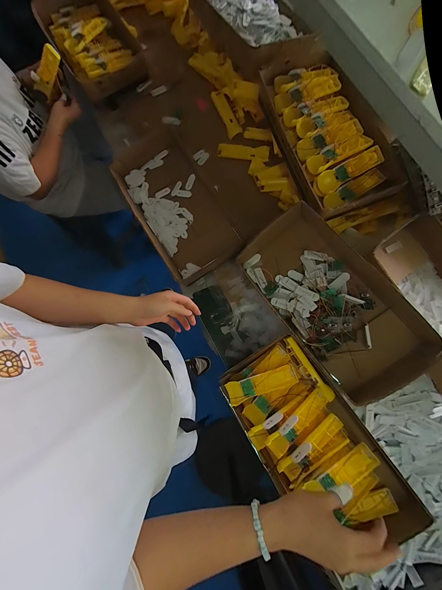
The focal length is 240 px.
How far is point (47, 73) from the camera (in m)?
0.70
